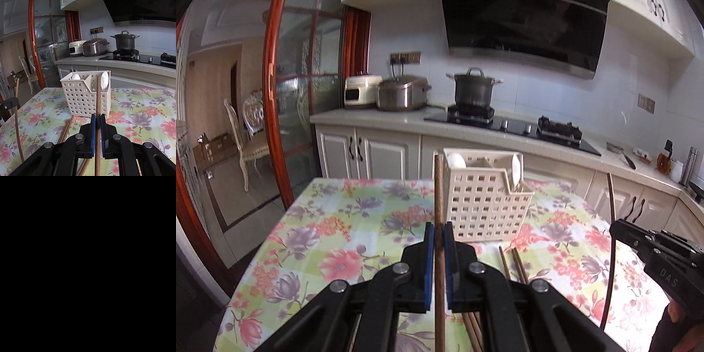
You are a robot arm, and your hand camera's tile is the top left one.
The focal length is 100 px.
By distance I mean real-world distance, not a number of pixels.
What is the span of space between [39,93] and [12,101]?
18.97 inches

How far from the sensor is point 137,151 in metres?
0.06

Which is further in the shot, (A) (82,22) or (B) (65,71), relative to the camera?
(A) (82,22)

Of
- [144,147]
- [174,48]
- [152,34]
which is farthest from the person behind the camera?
[152,34]

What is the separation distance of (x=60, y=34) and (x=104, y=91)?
1.57 m

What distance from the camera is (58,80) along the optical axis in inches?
66.46

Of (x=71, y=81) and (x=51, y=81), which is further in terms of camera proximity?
(x=51, y=81)

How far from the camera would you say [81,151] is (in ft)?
0.21

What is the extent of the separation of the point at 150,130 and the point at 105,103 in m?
0.17

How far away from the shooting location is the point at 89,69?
0.95 meters

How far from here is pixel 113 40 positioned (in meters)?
1.22

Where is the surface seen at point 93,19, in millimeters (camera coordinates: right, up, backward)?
(53, 1071, -1291)

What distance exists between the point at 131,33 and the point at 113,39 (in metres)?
0.29

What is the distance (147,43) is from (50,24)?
55.79 inches

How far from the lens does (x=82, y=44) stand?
1287mm

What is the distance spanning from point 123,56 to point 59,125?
794 mm

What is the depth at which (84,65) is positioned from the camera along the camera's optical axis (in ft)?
3.22

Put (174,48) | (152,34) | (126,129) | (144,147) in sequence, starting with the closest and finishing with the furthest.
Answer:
(144,147), (126,129), (174,48), (152,34)

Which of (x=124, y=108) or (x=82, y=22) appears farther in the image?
(x=82, y=22)

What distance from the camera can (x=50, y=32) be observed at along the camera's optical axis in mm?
1338

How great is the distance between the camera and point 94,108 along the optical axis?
31.7cm

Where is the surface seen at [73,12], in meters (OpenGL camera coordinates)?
(-0.292, 1.342, -1.401)

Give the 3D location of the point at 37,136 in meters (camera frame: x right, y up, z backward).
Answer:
(-0.183, -0.164, -0.290)
